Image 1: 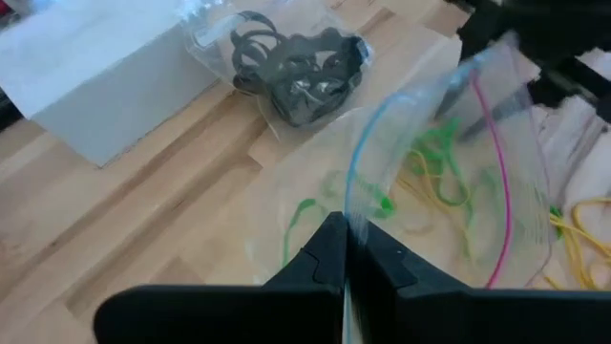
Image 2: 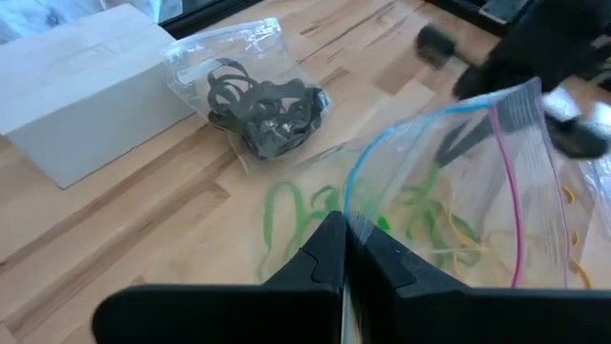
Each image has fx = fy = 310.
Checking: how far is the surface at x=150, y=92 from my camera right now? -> Approximately 28.9 cm
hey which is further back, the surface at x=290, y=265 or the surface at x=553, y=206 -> The surface at x=553, y=206
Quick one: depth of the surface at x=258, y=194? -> Approximately 30.7 cm
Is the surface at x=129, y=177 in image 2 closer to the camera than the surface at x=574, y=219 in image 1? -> Nope
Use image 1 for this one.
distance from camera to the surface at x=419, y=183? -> Approximately 26.7 cm
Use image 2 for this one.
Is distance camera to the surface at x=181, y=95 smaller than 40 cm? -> Yep
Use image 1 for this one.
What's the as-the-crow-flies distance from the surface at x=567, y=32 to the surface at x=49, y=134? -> Approximately 42.3 cm
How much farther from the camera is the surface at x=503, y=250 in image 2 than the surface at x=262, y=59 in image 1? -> 4.2 cm
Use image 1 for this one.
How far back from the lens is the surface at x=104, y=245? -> Approximately 25.2 cm
